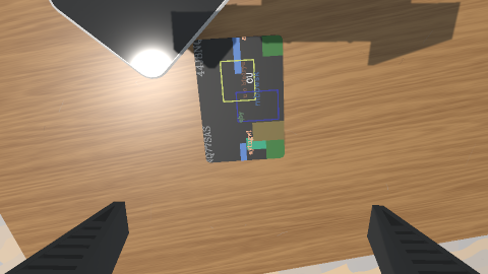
For the card @ x=241, y=97, what's the left/right correction for the gripper (centimeters)? Leave out the unit. Use signs: + is right.
-0.5
how far r the fingers from pixel x=245, y=86
Report lengths in centimeters. Leave out the unit.
10.5
What planar nudge makes the fingers point straight at pixel x=60, y=107 (centimeters)? Leave out the unit. Count right and down as positive.
[-12.0, -0.3]
Given the gripper's current pointing direction, how far ahead of the fingertips is pixel x=60, y=107 (centimeters)? Leave out the unit.
9.9
In this picture, pixel x=455, y=152 is left of the gripper or right?
right
